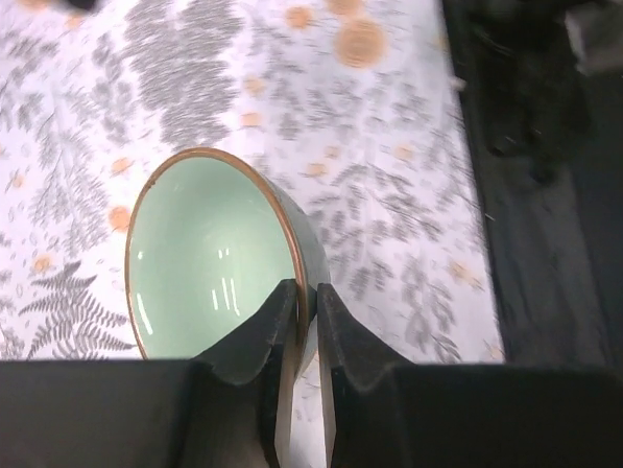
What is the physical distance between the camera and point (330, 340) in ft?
0.302

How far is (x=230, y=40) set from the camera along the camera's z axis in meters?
0.343

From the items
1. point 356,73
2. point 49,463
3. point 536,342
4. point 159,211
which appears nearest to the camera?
point 49,463

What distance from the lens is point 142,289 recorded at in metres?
0.203

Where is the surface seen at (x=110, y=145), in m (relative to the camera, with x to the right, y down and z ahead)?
(-0.172, -0.075, 0.348)

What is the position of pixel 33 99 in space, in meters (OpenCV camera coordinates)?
(-0.248, -0.120, 0.363)

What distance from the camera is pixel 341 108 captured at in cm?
32.3

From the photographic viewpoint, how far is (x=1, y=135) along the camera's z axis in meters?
0.364

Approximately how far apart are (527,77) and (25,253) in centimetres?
43.0

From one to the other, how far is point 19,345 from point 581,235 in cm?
45.2

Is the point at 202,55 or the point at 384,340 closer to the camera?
the point at 384,340

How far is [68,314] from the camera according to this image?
0.337 m

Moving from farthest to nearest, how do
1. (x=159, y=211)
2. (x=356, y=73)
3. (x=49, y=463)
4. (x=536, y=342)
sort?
(x=356, y=73)
(x=536, y=342)
(x=159, y=211)
(x=49, y=463)

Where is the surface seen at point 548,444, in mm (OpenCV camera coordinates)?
(18, 16, 30)

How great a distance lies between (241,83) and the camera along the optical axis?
0.337 meters

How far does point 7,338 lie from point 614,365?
0.471 metres

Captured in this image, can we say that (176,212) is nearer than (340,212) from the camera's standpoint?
Yes

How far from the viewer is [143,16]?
35.7cm

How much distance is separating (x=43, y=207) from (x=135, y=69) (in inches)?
5.64

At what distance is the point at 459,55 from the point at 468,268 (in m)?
0.163

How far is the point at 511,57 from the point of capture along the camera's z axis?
1.003 ft

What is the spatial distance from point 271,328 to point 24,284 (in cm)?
34.3

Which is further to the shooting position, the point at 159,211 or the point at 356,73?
the point at 356,73
